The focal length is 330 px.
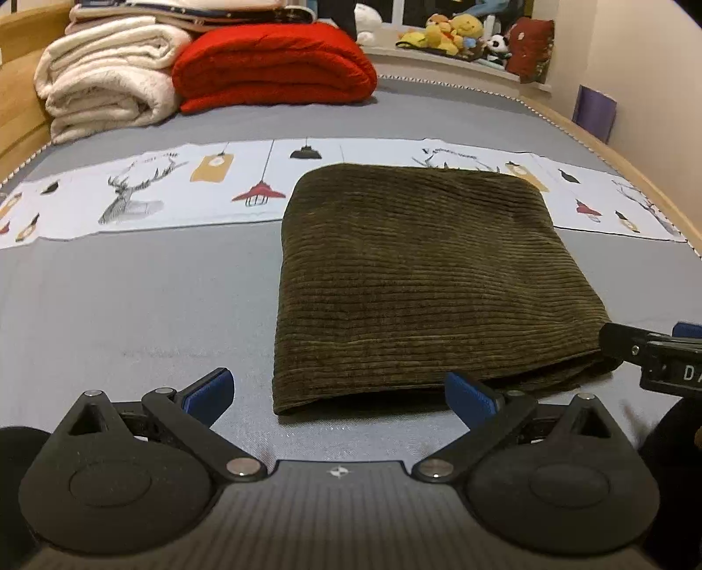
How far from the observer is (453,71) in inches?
46.09

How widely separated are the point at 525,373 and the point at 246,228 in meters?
0.34

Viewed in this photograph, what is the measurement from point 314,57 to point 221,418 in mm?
855

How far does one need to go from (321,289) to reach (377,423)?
111mm

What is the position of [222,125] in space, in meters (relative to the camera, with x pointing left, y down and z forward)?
(0.293, -0.417, 0.691)

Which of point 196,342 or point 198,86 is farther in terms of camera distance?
point 198,86

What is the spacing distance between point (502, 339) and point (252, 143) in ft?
1.92

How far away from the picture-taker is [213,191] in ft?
1.50

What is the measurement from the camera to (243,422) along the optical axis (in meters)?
0.22

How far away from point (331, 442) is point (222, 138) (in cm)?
65.6

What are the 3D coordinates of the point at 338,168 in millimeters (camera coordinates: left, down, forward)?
(2, -134, 329)

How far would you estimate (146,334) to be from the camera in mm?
273

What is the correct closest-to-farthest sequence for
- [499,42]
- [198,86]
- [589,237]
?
[589,237]
[198,86]
[499,42]

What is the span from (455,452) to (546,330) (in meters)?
0.23

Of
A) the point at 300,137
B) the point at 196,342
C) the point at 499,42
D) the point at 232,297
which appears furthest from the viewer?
the point at 499,42

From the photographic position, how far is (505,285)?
27.4cm

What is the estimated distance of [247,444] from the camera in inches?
8.34

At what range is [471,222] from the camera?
1.109ft

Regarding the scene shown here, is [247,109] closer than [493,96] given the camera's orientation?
Yes

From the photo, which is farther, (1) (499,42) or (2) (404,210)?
(1) (499,42)

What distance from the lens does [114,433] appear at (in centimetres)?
6.1

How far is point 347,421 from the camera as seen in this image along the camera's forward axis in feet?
0.75

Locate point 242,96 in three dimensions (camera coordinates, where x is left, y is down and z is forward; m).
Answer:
(0.282, -0.565, 0.782)
